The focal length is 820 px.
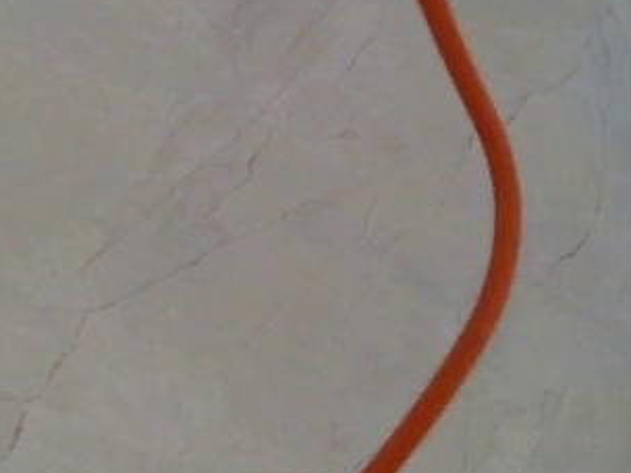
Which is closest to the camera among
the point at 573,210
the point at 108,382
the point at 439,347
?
the point at 108,382

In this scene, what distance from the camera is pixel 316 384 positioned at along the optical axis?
28.5 centimetres

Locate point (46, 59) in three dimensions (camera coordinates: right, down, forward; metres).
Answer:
(-0.106, -0.070, 0.313)

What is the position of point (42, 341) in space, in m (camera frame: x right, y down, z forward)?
(-0.087, 0.034, 0.255)

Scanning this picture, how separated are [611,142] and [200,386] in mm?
261

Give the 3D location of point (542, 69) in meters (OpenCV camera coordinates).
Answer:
(0.118, -0.087, 0.433)

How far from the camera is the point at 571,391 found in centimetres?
32.7

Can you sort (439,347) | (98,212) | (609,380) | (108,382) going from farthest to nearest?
1. (609,380)
2. (439,347)
3. (98,212)
4. (108,382)

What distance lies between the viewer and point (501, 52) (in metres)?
0.427

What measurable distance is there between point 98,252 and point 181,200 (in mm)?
40

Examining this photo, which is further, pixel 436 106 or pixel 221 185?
pixel 436 106

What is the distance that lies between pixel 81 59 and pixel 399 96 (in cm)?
14.5

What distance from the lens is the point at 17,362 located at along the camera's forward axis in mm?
248

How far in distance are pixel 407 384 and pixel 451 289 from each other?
5.0 centimetres

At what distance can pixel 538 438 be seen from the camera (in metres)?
0.310

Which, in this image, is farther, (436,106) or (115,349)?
(436,106)

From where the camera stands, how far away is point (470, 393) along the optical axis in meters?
0.308

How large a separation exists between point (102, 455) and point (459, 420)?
0.424ft

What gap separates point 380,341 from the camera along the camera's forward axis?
30.5 centimetres

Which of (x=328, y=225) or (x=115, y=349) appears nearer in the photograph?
(x=115, y=349)

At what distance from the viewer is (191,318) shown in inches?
11.00

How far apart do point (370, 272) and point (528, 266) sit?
0.251 feet

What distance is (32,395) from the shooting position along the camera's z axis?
24.5 centimetres
